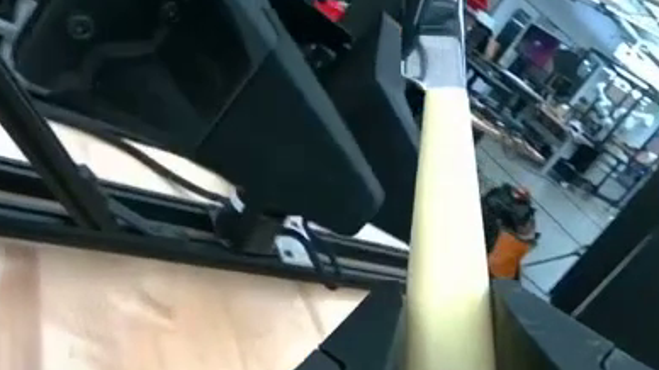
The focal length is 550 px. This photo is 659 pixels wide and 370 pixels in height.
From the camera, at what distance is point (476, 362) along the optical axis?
87mm

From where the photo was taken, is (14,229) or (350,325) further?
(14,229)

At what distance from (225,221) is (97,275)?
4.58 inches

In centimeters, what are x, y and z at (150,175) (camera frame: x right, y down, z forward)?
(-15.5, -0.7, 50.3)

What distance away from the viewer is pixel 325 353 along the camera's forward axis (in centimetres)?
7.3

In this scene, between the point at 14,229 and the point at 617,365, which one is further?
the point at 14,229

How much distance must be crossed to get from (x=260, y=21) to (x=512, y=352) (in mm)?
77

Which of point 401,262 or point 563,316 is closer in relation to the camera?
point 563,316

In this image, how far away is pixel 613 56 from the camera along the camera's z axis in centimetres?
443.5

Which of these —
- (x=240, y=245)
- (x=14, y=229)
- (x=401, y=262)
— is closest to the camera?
(x=14, y=229)

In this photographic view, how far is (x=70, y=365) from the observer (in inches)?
13.24

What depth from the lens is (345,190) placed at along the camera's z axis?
13.5 centimetres

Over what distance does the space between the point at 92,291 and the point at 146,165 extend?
0.148m

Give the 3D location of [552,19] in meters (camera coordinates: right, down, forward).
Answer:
(1.946, -1.439, 4.660)

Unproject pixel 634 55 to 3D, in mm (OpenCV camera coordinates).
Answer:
(2540, -1086, 4373)

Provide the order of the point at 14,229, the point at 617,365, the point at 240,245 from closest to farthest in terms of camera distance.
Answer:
the point at 617,365 → the point at 14,229 → the point at 240,245

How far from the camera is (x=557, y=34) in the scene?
461.9 centimetres

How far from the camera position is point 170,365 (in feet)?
1.228

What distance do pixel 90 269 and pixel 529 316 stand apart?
1.249 feet

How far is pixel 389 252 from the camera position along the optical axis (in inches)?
25.13

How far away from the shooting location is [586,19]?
454.8cm

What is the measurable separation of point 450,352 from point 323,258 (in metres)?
0.466
